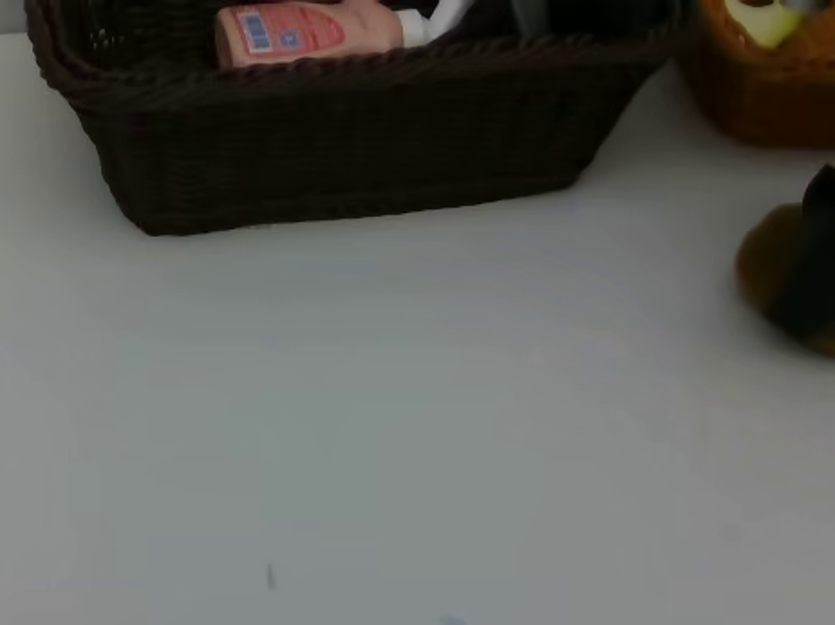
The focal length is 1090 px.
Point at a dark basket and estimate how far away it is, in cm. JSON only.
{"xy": [353, 152], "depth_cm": 51.2}
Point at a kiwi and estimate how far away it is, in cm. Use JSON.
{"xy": [772, 270], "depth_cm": 50.6}
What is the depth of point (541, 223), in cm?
56.4
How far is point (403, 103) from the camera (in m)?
0.49
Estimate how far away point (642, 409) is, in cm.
48.9
